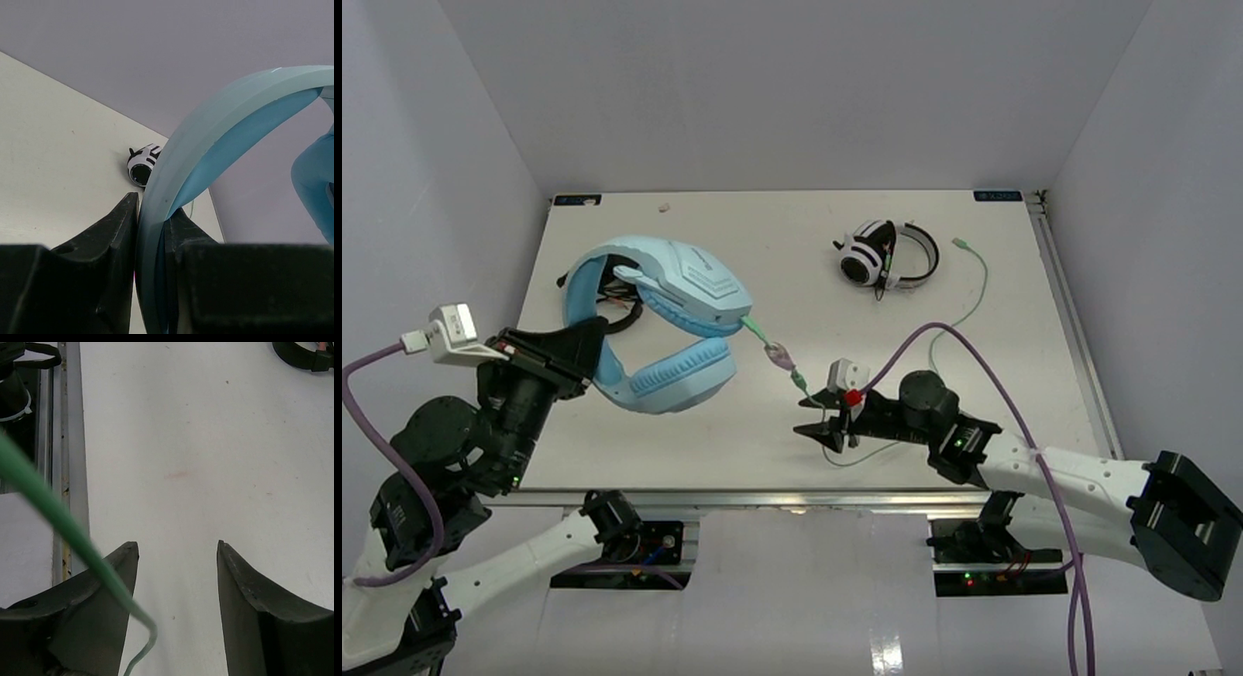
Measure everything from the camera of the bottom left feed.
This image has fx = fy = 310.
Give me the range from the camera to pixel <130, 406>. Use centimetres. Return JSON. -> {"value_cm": 42.4}
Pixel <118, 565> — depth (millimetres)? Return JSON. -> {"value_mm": 111}
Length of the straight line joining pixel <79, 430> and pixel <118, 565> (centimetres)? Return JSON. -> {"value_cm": 33.4}
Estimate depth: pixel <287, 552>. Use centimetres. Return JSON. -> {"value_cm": 31.3}
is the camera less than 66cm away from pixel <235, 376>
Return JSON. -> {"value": true}
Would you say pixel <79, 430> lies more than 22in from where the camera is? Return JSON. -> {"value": false}
